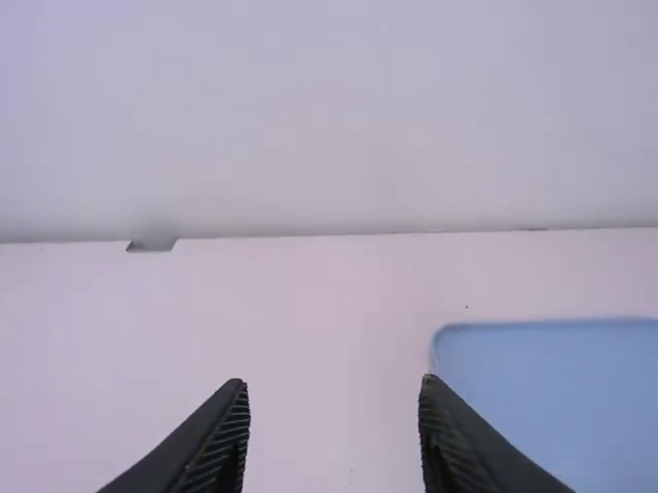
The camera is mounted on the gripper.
**Question:** Is the blue tray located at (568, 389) left or right of the gripper, and by how much, in millimetres? Digits only. Positive means right.
**Answer:** +213

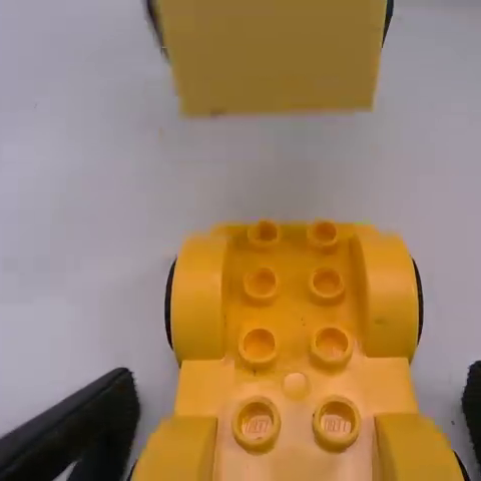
**Question:** Is the yellow block located at (247, 55) left or right of the gripper, and by how much, in millimetres? Digits only. Count right as positive.
**Answer:** -8

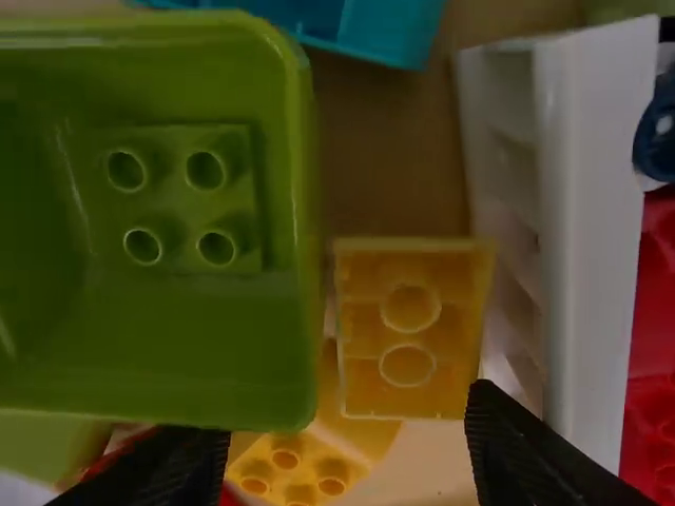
**Question:** Is the yellow block located at (411, 294) left or right of the gripper, and by how much, in millimetres? Digits only. Use signs: + is right.
**Answer:** +13

